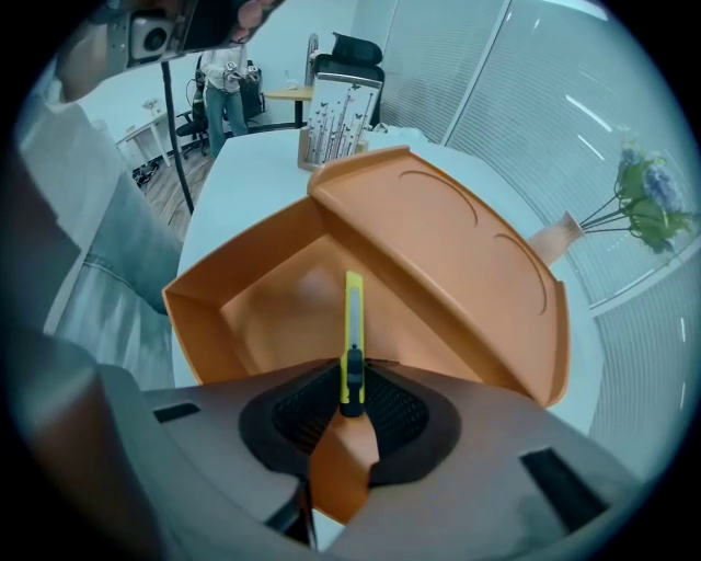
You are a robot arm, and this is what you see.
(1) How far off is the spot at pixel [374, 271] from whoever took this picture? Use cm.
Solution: 14.0 centimeters
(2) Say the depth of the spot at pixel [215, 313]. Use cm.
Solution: 11.3 centimeters
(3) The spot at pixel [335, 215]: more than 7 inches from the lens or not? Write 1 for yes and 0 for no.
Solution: 0
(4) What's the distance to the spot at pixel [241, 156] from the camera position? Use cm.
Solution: 24.4 centimeters
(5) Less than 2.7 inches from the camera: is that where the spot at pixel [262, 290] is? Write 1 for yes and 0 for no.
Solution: 0
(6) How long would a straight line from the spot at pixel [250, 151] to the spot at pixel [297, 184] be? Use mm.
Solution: 174 millimeters
